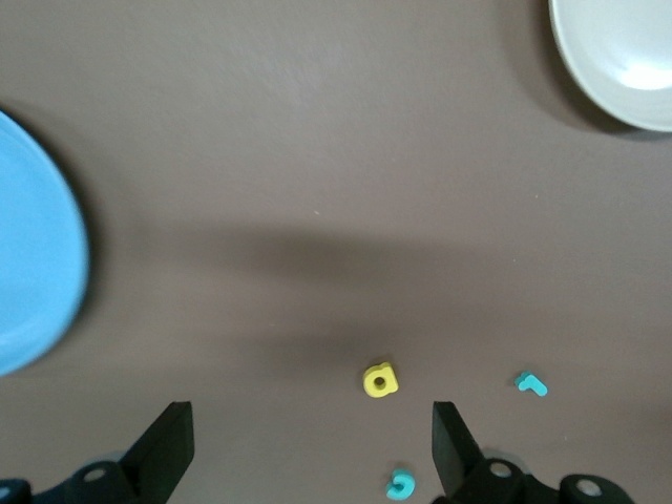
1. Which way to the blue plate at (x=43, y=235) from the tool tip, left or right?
left
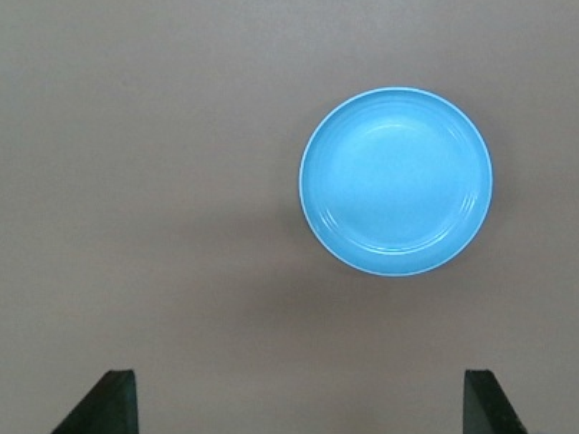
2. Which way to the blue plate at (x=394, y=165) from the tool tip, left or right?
right
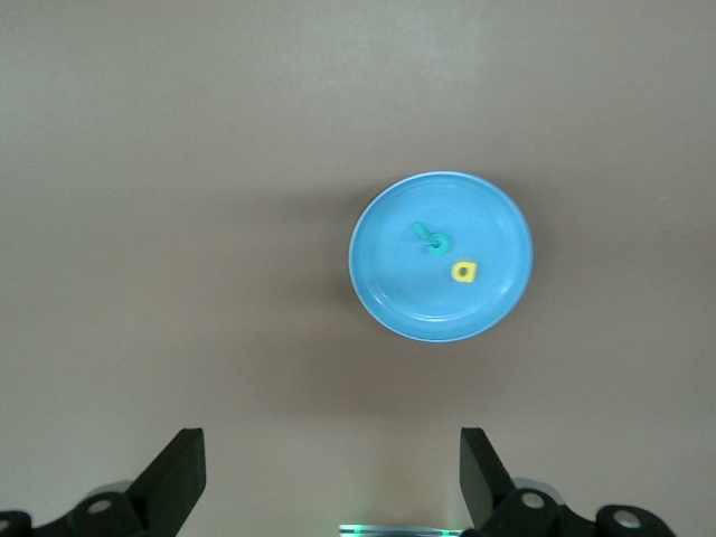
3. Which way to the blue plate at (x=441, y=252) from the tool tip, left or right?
right
